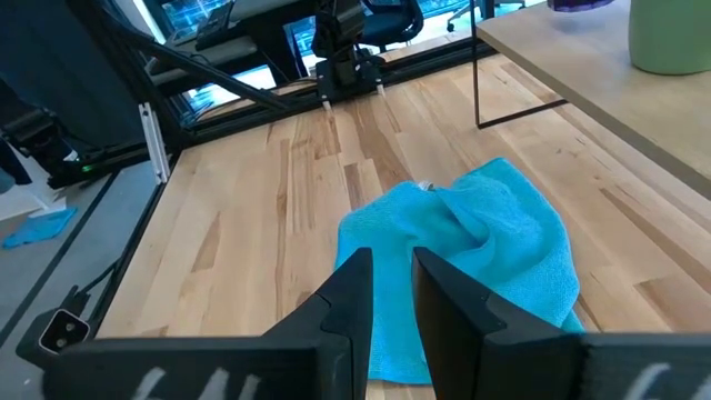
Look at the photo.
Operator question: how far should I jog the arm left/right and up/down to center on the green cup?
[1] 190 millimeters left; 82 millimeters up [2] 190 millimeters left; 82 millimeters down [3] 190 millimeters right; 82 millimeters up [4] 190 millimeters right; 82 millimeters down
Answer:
[3] 190 millimeters right; 82 millimeters up
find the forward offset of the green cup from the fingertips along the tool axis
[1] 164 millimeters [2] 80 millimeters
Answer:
[1] 164 millimeters
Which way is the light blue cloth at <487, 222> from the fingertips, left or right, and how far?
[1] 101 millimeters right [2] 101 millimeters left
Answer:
[1] 101 millimeters right
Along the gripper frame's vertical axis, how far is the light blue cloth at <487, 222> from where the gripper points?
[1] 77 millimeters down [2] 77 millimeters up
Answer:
[1] 77 millimeters down
